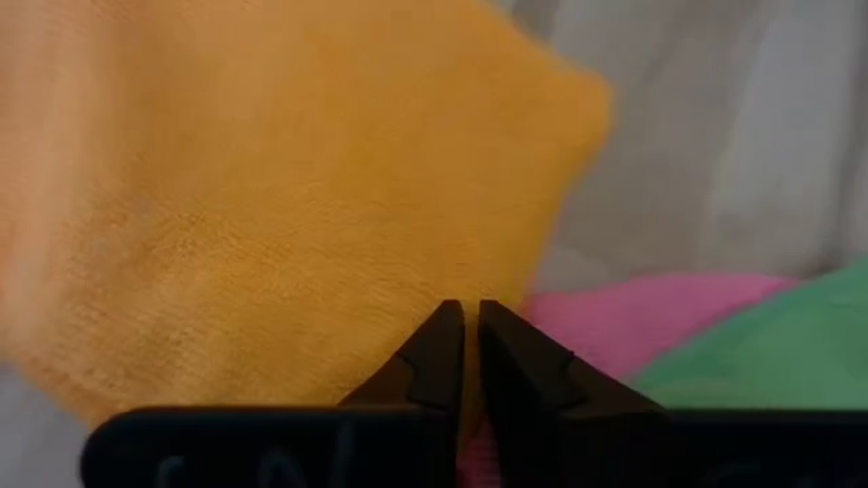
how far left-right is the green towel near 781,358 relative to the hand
right by 8.1 cm

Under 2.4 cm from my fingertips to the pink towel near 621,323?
no

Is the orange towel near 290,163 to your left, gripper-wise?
yes

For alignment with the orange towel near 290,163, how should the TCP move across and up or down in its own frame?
left by 4.7 cm; up by 3.8 cm

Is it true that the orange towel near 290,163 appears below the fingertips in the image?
no

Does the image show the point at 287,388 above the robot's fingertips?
no

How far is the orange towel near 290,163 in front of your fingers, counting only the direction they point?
1.4 cm

